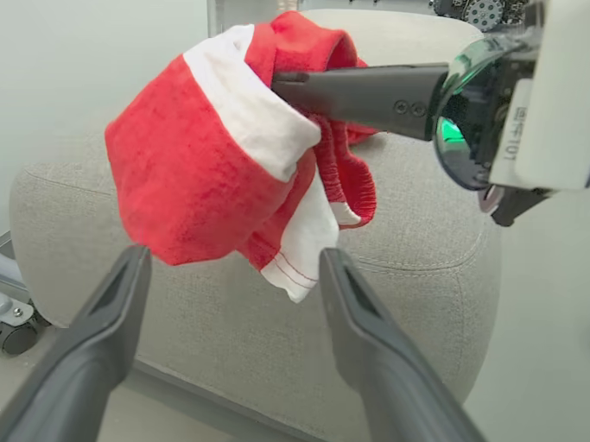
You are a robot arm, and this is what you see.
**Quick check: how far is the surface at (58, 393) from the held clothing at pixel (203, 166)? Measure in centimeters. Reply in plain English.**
The distance of the surface at (58, 393) from the held clothing at pixel (203, 166) is about 11.5 cm.

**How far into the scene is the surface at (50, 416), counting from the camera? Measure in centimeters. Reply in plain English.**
The surface at (50, 416) appears at a camera distance of 5.6 cm.

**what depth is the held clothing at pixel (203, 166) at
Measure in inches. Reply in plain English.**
The held clothing at pixel (203, 166) appears at a camera distance of 6.4 in.

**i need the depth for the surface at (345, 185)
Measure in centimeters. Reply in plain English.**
Seen from the camera, the surface at (345, 185) lies at a depth of 22.8 cm.

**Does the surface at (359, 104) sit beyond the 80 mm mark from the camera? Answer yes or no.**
Yes.

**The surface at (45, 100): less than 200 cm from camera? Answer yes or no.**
Yes.

